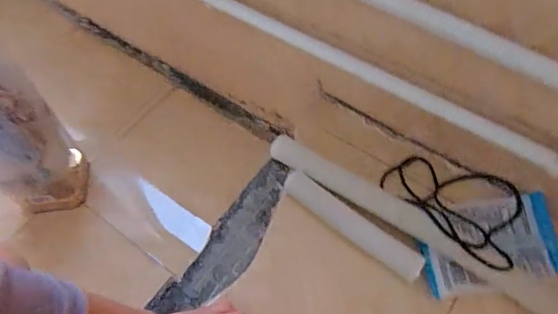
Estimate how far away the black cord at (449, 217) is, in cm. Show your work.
Opposite edges: (385, 170), (514, 268)
True size ~ 20.3 cm
Size in pixels = sqrt((514 - 385)**2 + (268 - 170)**2) = 162 px
Focal length ~ 440 px
Distance from the camera = focal length * true size / size in pixels = 440 * 20.3 / 162 = 55.1 cm
